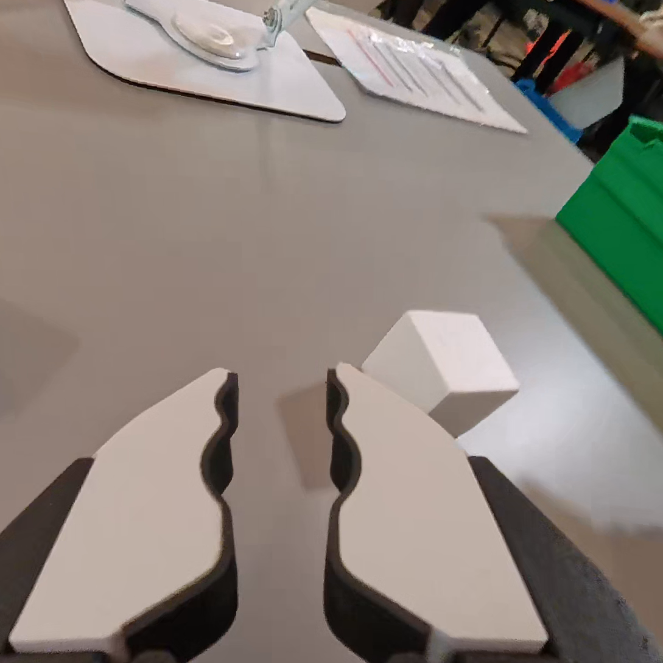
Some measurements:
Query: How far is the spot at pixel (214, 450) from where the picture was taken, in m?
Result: 0.092m
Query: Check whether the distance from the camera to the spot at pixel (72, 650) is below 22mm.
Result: no
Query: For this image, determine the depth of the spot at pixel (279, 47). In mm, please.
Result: 516mm
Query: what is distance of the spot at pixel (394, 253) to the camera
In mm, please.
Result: 376mm
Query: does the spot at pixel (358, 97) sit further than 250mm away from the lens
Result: yes
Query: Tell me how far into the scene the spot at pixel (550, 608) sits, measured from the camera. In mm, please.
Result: 64mm
